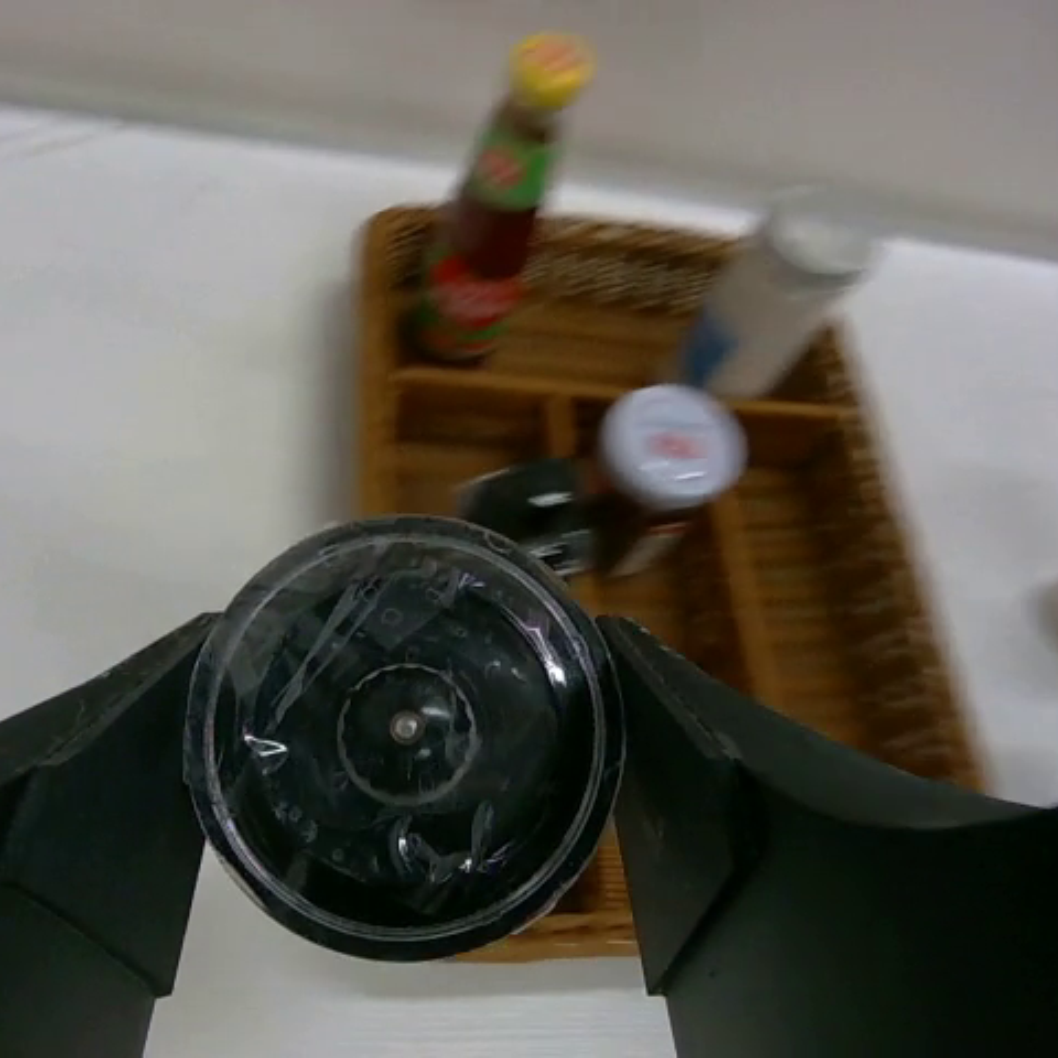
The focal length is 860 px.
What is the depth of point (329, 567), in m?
0.126
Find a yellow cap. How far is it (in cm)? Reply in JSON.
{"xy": [552, 65], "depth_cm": 35.5}
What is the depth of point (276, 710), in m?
0.122
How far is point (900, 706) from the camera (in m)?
0.434
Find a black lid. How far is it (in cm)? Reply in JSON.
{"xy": [404, 717], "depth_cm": 12.1}
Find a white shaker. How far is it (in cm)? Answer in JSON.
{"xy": [805, 254], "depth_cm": 39.5}
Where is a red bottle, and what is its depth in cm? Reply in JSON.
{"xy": [479, 254], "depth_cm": 42.9}
